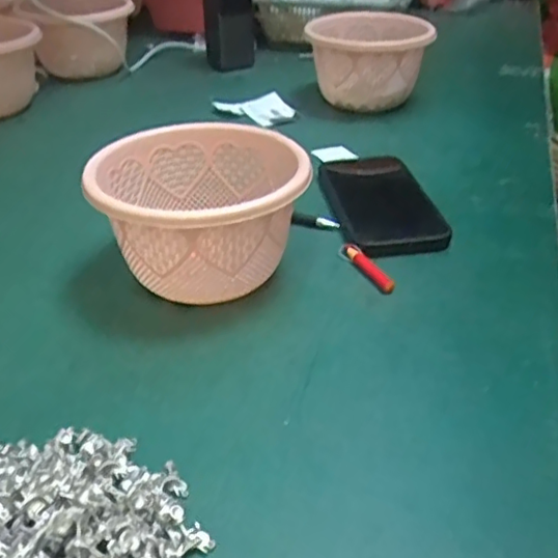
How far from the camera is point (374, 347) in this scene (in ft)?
1.337

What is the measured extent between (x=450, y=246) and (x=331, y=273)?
0.323ft

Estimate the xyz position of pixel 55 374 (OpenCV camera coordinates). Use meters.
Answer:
(-0.134, 0.057, 0.392)

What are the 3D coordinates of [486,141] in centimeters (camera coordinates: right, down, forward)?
(21.9, -14.5, 67.2)

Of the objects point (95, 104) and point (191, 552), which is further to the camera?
point (95, 104)

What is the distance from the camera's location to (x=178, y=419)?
1.175 ft

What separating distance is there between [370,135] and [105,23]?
14.33 inches

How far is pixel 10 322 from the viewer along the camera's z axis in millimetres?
430

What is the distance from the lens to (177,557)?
28.6 centimetres

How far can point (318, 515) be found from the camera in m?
0.307

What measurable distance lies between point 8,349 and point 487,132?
535 mm

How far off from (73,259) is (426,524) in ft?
1.020

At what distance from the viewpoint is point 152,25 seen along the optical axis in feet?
3.261

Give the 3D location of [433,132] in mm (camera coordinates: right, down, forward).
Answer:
(171, -163, 713)

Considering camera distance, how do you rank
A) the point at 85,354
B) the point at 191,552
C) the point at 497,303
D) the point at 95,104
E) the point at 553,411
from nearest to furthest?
the point at 191,552
the point at 553,411
the point at 85,354
the point at 497,303
the point at 95,104

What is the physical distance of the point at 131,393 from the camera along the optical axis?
37.7 cm

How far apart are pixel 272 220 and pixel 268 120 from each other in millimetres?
324

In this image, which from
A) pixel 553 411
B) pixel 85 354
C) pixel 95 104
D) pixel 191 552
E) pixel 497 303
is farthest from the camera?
pixel 95 104

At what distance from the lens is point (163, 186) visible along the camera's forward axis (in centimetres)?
49.2

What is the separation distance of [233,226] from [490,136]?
0.411 m

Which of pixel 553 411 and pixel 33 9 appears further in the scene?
pixel 33 9

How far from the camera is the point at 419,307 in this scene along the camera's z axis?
44.2 cm

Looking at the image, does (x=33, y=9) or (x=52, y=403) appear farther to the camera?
(x=33, y=9)
